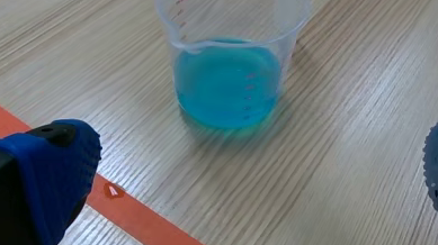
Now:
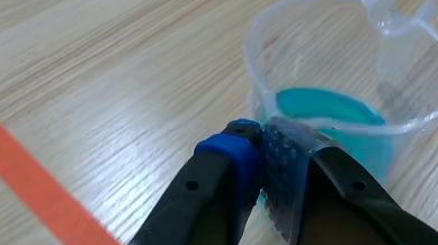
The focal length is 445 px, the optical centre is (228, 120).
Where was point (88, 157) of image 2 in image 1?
[50, 105]
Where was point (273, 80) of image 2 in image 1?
[189, 31]
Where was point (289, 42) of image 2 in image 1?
[197, 0]
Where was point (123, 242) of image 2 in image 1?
hidden
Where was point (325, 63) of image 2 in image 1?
[229, 16]
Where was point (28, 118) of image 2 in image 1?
out of view
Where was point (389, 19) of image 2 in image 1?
out of view
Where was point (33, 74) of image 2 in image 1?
out of view
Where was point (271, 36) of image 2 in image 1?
out of view
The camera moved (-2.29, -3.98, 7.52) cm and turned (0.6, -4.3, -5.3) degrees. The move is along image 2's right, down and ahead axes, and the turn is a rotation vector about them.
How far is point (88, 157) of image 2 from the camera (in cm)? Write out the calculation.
Same point in image 1: (50, 105)
Lens distortion: small
With the camera's turn undone = (50, 105) rotated by (-0.6, 4.3, 5.3) degrees = (90, 96)
Disparity in y = 96 - 157 = -61 px
Pixels from centre = 96 - 120 = -24 px
Depth = (focal length * move down - pixels from centre * move ahead) / disparity = (445 * (-3.98) - (-24) * 7.52) / (-61) = (-1771.1 - (-180.48)) / (-61) = -1590.62 / (-61) = 26.1 cm
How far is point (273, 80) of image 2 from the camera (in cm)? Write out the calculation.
Same point in image 1: (189, 31)
Lens distortion: small
With the camera's turn undone = (189, 31) rotated by (-0.6, 4.3, 5.3) degrees = (231, 34)
Disparity in y = 34 - 80 = -46 px
Pixels from centre = 34 - 120 = -86 px
Depth = (focal length * move down - pixels from centre * move ahead) / disparity = (445 * (-3.98) - (-86) * 7.52) / (-46) = (-1771.1 - (-646.72)) / (-46) = -1124.38 / (-46) = 24.4 cm
